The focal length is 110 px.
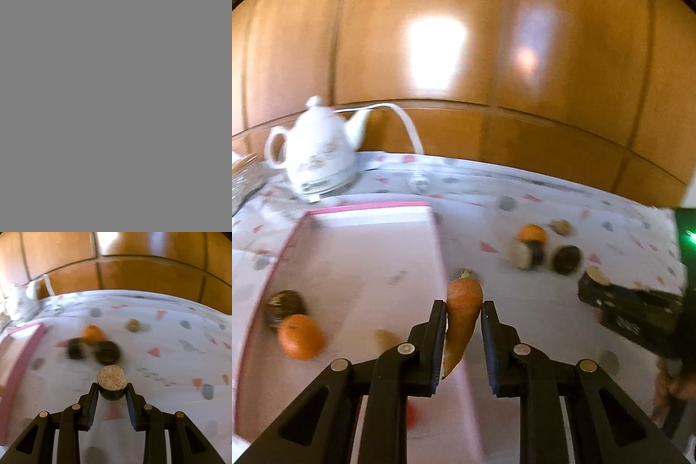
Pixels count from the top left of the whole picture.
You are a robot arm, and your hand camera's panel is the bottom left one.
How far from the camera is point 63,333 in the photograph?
0.229 metres

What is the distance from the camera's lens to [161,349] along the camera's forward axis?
0.187 metres

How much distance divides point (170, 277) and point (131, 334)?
281mm

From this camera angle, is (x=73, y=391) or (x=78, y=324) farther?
(x=78, y=324)

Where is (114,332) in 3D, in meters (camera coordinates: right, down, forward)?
(-0.003, -0.032, 0.226)

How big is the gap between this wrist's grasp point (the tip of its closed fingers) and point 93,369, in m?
0.049

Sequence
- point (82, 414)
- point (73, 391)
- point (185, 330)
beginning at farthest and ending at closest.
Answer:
point (185, 330) > point (73, 391) > point (82, 414)

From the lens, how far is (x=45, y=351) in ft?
0.634

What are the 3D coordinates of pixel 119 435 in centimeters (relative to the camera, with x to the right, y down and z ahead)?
(0.5, 9.9, 9.5)

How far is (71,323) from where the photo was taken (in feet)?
0.821

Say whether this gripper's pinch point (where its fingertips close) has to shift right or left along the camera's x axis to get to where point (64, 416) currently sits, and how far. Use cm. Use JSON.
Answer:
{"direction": "left", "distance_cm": 3.1}

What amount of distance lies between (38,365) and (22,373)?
0.042m

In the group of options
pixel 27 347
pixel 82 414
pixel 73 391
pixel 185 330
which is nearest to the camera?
pixel 82 414

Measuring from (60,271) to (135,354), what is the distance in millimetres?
449

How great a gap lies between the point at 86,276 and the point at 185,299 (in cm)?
37.4

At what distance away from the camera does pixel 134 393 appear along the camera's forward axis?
0.094 meters

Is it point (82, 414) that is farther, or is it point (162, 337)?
point (162, 337)

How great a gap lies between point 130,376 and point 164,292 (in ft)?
1.119

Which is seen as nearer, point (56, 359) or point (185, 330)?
point (56, 359)

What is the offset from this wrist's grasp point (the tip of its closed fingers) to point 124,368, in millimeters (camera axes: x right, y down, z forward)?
(18, -15, 38)

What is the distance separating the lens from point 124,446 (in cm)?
8.5

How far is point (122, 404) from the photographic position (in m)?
0.123

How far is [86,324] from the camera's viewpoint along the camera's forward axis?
245mm

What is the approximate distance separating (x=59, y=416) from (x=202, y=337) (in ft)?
0.994

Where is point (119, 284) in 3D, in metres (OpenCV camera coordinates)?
(0.013, -0.234, 0.353)

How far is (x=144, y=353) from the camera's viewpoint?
183mm

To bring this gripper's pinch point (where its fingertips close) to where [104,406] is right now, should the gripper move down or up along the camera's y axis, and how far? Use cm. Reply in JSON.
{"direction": "down", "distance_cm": 2.6}
